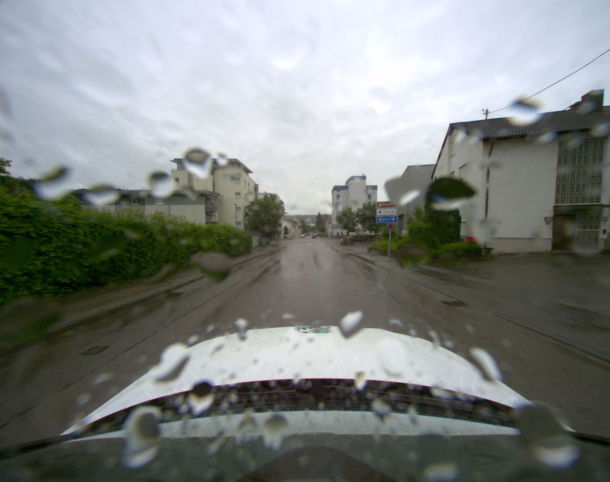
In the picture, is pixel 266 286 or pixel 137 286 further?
pixel 137 286

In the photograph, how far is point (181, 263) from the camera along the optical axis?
1134 centimetres

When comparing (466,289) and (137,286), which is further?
(137,286)

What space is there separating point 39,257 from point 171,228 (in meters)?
5.38

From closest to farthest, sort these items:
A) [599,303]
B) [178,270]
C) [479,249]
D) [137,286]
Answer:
[599,303]
[137,286]
[178,270]
[479,249]

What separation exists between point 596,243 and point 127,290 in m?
22.5

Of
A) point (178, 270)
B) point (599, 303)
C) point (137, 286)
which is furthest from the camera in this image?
point (178, 270)

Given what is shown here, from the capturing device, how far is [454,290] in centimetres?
654

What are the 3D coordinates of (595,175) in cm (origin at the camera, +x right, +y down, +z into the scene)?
(1567, -346, 1248)

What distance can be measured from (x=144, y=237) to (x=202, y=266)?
4.39 meters

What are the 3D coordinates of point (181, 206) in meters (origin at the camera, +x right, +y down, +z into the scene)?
(-19.79, -5.13, 35.30)

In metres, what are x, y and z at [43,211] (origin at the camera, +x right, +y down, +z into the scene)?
(-6.14, -0.64, 5.27)

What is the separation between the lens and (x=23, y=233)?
4.83 meters

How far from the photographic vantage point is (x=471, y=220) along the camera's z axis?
15403 millimetres

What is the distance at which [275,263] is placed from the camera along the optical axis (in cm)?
1416

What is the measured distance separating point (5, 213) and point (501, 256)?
2010 centimetres

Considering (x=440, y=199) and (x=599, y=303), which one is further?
(x=440, y=199)

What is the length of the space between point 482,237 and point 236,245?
17057mm

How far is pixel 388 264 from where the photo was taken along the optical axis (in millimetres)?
12935

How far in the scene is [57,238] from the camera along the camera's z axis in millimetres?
5439

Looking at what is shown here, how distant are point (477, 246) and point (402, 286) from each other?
8.85m

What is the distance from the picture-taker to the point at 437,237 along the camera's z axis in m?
14.1

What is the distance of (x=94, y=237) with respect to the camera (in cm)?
638
